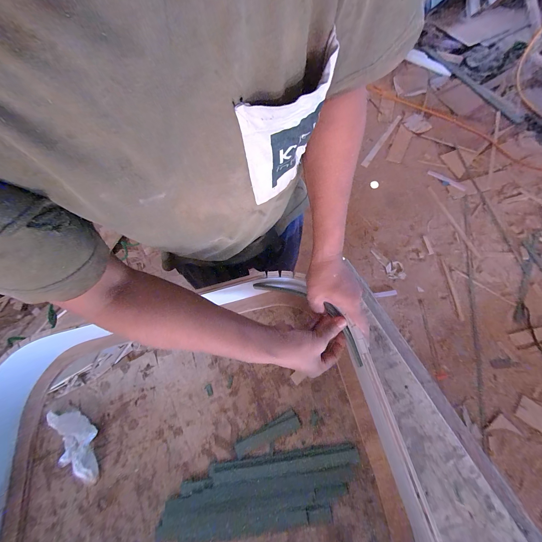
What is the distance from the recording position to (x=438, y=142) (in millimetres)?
1505

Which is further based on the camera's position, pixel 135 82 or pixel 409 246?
pixel 409 246

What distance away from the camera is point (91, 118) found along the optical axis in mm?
144

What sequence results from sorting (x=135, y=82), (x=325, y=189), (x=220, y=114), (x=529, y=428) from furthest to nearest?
(x=529, y=428) > (x=325, y=189) > (x=220, y=114) > (x=135, y=82)

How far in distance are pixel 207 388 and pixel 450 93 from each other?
238.9 centimetres

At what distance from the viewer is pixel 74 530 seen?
0.383m

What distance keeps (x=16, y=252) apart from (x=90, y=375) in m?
1.315

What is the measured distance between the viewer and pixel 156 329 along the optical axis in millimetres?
281

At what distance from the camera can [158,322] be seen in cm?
28.0

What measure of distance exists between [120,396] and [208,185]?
46.5cm

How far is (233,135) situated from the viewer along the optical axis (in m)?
0.205

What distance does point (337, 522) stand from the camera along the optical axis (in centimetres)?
35.4

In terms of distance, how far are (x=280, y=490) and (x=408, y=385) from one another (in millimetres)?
281

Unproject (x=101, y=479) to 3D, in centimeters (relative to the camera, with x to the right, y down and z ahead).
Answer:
(-29.7, 36.6, 40.1)

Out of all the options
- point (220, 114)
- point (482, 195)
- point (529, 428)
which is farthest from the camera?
point (482, 195)

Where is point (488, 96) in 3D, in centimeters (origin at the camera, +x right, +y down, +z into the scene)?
(144.0, -115.3, 151.2)

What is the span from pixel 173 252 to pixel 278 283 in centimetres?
18.8

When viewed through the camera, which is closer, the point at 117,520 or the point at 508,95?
the point at 117,520

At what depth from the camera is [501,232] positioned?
1.242 meters

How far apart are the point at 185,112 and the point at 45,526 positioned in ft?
2.170

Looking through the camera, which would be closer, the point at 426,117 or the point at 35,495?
the point at 35,495

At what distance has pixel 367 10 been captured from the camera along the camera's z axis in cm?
20.7

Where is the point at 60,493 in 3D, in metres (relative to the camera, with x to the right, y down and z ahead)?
(-0.365, 0.387, 0.397)
